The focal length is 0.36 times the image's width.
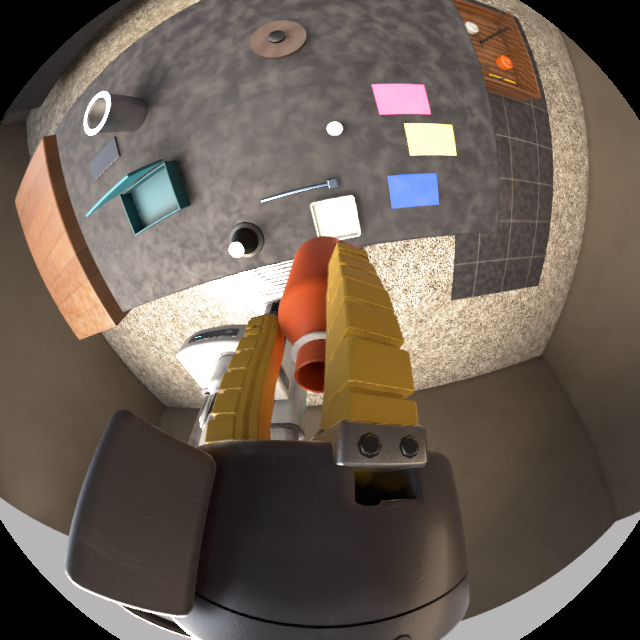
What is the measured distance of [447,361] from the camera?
1915 mm

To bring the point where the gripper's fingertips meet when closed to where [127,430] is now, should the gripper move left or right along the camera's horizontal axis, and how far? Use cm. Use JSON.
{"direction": "left", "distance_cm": 3.3}

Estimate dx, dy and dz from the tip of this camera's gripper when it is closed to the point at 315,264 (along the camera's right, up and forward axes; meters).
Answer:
(-0.005, 0.032, -0.005)

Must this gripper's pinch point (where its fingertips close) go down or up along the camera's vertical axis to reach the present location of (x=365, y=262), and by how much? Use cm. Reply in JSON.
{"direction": "up", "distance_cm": 2.3}

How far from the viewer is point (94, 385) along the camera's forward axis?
161.2 cm

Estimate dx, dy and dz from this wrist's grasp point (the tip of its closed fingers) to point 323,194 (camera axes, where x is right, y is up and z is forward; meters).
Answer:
(0.005, 0.271, 0.302)

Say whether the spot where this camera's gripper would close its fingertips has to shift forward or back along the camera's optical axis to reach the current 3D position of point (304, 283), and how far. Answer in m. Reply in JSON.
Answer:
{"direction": "back", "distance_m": 0.020}

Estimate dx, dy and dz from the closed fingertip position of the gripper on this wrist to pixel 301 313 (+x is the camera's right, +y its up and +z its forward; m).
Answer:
(-0.012, 0.001, -0.025)

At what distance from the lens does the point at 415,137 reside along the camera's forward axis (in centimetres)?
34.4

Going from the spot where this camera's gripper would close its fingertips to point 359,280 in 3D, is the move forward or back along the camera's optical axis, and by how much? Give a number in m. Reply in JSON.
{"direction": "back", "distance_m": 0.064}

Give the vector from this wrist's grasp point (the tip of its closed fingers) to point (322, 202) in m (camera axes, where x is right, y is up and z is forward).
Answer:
(0.003, 0.254, 0.309)

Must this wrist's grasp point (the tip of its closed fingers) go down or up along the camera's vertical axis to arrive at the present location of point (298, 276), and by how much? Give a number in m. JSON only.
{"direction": "up", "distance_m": 0.023}

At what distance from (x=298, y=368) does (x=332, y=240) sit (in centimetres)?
11.6

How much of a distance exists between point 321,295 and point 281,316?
29 millimetres

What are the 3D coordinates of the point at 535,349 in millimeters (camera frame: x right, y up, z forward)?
(2587, -354, 1840)

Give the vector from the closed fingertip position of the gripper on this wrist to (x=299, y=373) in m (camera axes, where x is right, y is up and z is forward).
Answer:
(-0.013, -0.028, -0.033)

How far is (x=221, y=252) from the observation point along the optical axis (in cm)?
52.7

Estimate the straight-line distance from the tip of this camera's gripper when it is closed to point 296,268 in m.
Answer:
0.037

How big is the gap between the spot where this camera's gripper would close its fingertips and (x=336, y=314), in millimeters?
71
